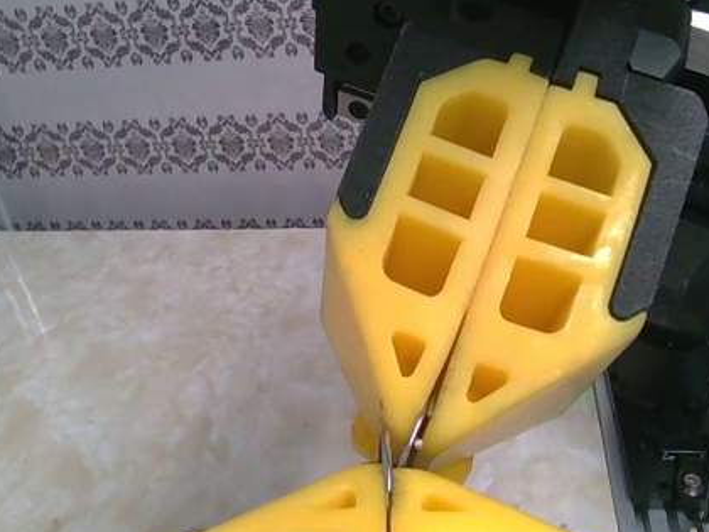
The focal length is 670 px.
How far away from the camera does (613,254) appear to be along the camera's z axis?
0.334 ft

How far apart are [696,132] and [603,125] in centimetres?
1.6

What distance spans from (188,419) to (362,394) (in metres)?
0.433

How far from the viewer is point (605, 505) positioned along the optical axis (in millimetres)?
403

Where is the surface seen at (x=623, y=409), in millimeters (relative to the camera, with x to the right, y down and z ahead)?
(185, 99, 448)

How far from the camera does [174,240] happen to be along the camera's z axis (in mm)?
752

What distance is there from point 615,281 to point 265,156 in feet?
2.320

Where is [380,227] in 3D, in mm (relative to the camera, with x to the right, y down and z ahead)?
(4, -6, 105)

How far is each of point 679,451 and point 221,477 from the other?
30.1 cm

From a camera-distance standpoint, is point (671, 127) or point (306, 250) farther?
point (306, 250)

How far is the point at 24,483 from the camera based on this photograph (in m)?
0.477

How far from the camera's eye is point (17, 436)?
0.517 meters

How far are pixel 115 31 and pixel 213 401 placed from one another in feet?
1.460

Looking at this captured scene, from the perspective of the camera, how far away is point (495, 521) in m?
0.074

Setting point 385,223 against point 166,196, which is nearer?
point 385,223

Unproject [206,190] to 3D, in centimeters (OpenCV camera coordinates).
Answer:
(-18.0, -9.3, 82.2)

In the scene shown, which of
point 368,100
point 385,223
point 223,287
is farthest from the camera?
point 223,287

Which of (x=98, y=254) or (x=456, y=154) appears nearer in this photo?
(x=456, y=154)

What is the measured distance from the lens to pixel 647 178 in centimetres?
10.5

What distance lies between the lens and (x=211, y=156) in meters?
0.796

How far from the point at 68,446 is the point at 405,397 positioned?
473 millimetres

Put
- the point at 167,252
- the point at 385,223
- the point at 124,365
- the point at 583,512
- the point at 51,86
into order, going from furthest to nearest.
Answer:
the point at 51,86 → the point at 167,252 → the point at 124,365 → the point at 583,512 → the point at 385,223

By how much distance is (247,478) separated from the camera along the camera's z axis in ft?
1.500
